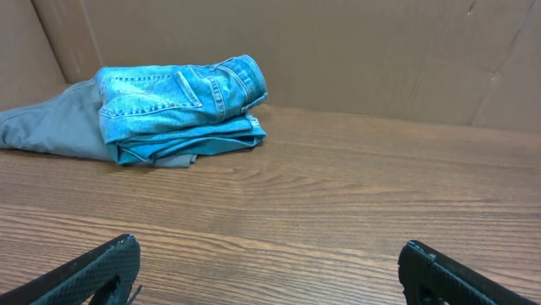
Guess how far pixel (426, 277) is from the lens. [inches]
Pixel (426, 277) sits 3.1 inches from the camera.
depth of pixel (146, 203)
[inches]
Measured from the camera, pixel (146, 203) is 13.2 inches away.
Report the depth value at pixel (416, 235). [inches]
The camera sees pixel (416, 235) at a depth of 12.5 inches.
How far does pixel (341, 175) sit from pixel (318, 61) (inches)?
The vector from pixel (318, 61) to pixel (341, 175) has a length of 10.2 inches.
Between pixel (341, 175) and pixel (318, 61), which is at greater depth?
Looking at pixel (341, 175) and pixel (318, 61), the one further back is pixel (318, 61).
